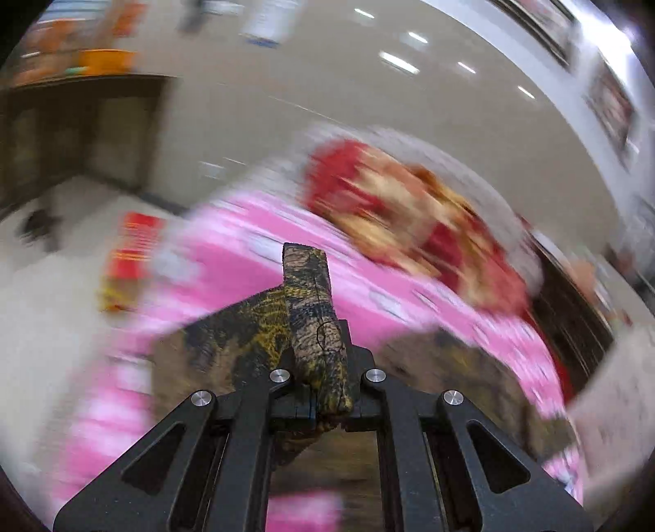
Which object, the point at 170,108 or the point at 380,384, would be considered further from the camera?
the point at 170,108

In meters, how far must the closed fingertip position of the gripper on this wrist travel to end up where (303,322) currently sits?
0.035

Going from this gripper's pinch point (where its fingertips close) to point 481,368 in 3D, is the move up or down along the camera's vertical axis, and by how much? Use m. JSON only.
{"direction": "down", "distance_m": 0.147}

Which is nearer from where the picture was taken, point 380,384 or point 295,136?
point 380,384

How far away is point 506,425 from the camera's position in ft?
0.982

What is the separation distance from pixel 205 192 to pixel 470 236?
1342 millimetres

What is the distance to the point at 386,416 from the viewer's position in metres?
0.063

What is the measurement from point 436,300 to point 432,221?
39.5 cm

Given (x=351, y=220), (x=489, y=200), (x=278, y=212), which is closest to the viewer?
(x=278, y=212)

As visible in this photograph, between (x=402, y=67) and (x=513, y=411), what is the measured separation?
1.379 metres

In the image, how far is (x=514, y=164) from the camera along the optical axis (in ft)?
3.398

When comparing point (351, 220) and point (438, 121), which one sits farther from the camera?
point (438, 121)

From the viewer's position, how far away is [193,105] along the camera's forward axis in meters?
1.027

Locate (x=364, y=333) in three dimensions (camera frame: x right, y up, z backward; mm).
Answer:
(52, -88, -322)

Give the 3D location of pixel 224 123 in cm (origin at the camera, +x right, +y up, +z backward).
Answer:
(-52.2, 74.9, -108.8)

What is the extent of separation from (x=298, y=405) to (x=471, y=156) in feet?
4.607

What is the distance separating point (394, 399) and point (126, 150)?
1.690m

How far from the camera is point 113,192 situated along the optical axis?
110.8cm

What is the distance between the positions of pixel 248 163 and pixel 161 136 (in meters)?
0.610

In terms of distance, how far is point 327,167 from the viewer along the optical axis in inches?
32.07

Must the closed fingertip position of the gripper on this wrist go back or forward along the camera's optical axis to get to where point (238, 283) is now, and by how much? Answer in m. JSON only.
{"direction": "forward", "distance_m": 0.164}

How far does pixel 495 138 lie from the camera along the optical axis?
99.9 centimetres

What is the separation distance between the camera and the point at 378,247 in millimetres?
492

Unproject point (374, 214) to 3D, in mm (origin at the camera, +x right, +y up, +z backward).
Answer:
(131, 138, -641)

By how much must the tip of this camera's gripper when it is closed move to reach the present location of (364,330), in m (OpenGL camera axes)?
(0.053, -0.049, -0.194)

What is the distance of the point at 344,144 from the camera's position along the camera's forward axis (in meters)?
0.832

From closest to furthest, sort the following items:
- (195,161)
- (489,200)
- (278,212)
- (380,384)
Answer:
(380,384) < (278,212) < (489,200) < (195,161)
